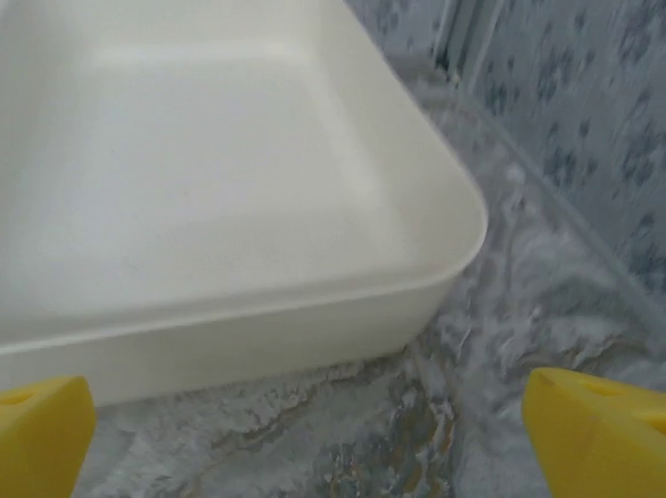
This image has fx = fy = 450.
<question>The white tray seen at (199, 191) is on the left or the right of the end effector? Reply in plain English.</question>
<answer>Left, that's it.</answer>
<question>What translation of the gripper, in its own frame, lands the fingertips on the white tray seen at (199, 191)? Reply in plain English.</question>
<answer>It's 7.0 cm to the left, 3.6 cm down and 21.4 cm forward in the gripper's frame.</answer>
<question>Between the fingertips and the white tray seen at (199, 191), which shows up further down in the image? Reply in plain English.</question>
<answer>In the image, the fingertips appear further down.</answer>
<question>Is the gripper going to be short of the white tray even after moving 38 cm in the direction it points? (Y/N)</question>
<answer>N</answer>
